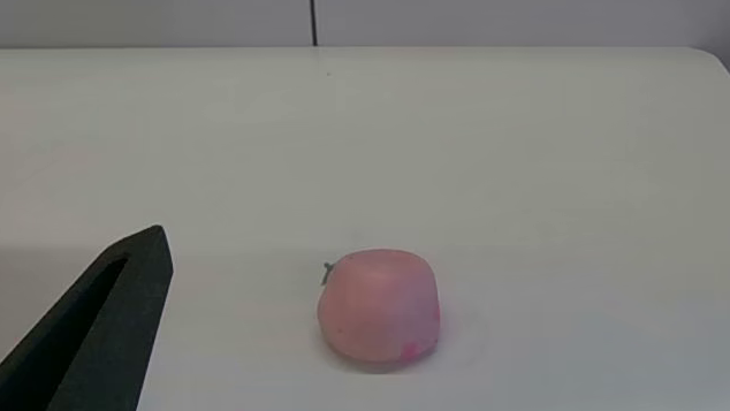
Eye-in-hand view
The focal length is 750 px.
Of the two, point (8, 146) and point (644, 274), the farther is point (8, 146).
The distance between the lens and point (719, 343) is 410 millimeters.
The depth at point (24, 234) is 478 millimeters.
